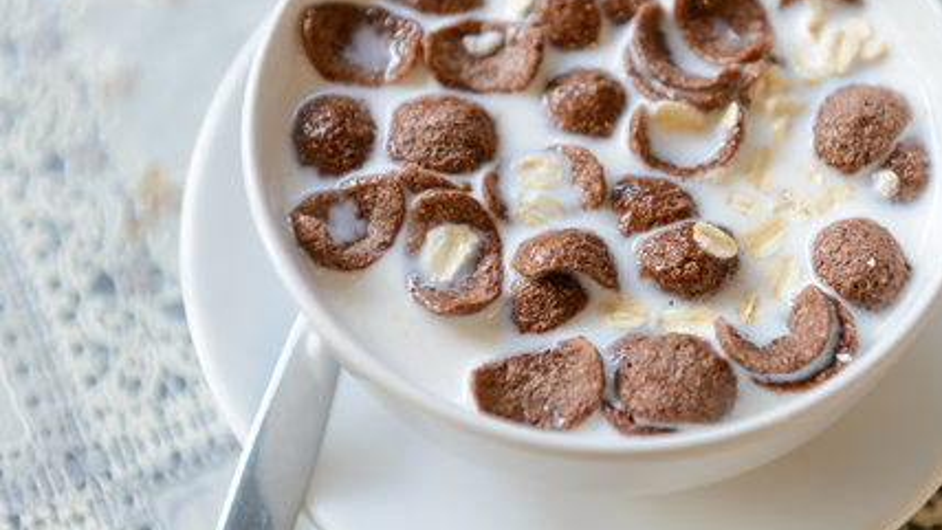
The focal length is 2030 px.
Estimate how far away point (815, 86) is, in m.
0.397
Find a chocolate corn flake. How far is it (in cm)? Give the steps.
Position in the image: (542, 385)
Opposite edges: (474, 394), (604, 377)
Apparent size = √((604 - 474)² + (394 - 377)²) = 131 px
Physical size ≈ 2.3 cm
Distance = focal length · physical size / apparent size = 2030 · 2.3 / 131 = 35.6 cm
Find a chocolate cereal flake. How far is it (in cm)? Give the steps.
Position in the image: (795, 346)
Opposite edges: (738, 361), (850, 322)
Apparent size = √((850 - 738)² + (361 - 322)²) = 119 px
Physical size ≈ 2.1 cm
Distance = focal length · physical size / apparent size = 2030 · 2.1 / 119 = 35.8 cm
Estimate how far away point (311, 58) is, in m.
0.395
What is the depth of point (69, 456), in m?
0.422
